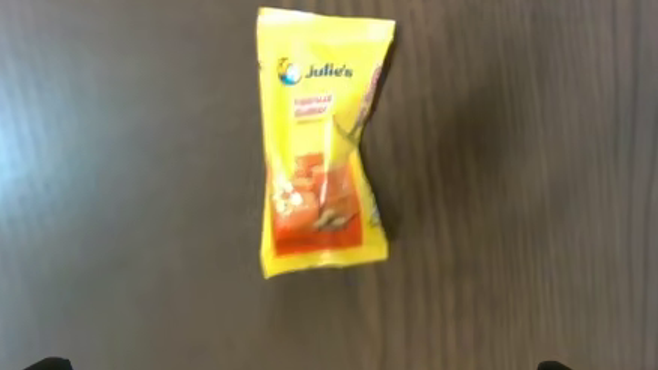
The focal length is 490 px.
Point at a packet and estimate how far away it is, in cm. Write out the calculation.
Position in the image: (322, 53)
Endpoints: (325, 17), (325, 265)
Apparent span = 265 − 17 = 248 px
Real span ≈ 12.2 cm
Distance from the camera = focal length × real span ÷ apparent span = 490 × 12.2 ÷ 248 = 24.1 cm
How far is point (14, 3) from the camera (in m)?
0.22
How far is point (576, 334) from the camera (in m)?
0.32
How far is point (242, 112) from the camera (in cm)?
24.8
